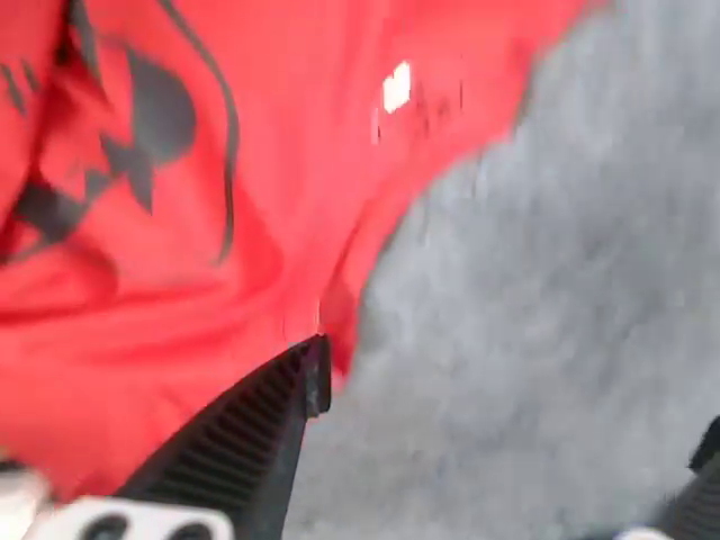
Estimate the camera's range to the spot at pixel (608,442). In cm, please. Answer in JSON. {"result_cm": 26.4}
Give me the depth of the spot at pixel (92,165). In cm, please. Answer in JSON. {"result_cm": 20.3}
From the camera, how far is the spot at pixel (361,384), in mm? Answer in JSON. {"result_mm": 242}
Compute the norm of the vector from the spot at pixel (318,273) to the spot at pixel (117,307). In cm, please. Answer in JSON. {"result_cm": 8.8}
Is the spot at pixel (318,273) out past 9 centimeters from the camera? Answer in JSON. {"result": true}
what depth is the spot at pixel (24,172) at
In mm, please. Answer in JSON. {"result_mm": 201}
